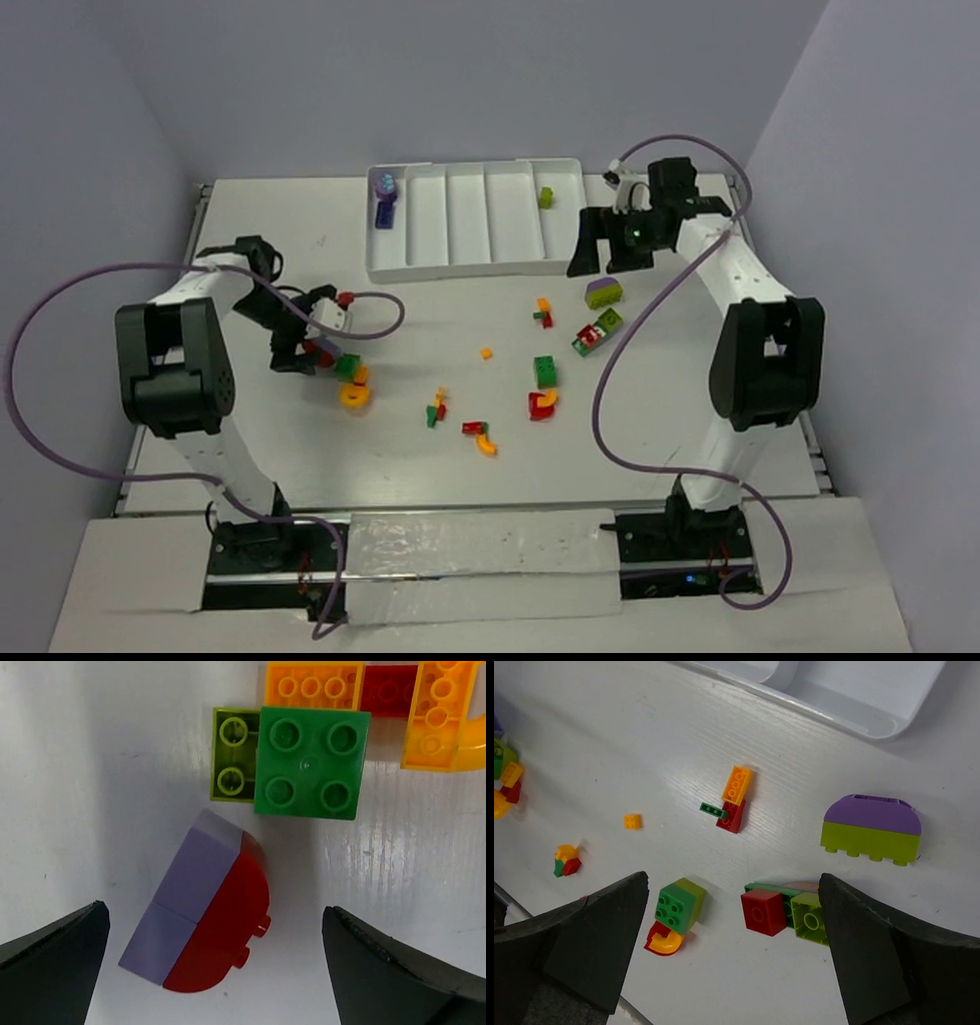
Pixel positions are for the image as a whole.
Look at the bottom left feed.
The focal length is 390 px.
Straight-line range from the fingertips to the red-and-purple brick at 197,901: 12 mm.
